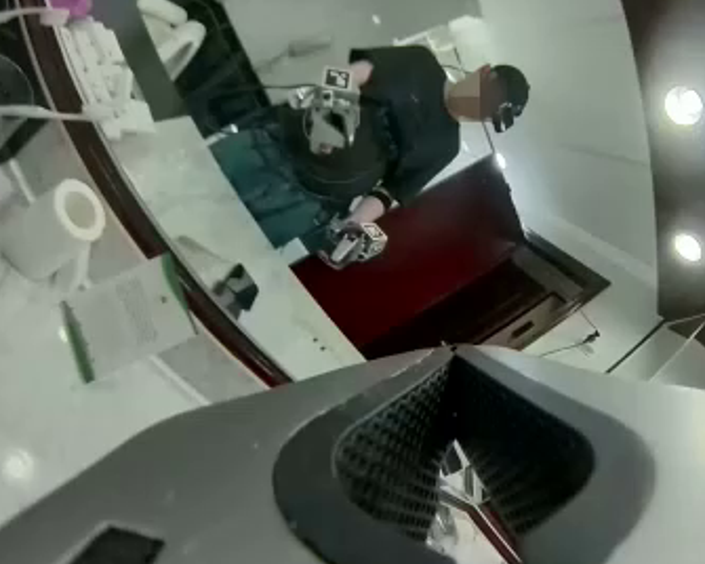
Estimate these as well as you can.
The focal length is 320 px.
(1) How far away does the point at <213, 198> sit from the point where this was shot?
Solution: 82.3 cm
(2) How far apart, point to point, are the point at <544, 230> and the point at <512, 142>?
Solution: 65.8 cm
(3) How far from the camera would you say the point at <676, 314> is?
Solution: 93.6 cm
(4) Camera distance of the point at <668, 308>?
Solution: 97.3 cm
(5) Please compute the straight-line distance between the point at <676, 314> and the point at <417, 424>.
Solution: 156.2 cm
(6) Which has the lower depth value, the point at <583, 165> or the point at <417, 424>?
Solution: The point at <417, 424>
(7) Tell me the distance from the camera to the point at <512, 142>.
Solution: 167.4 cm
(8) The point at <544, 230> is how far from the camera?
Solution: 186.3 cm
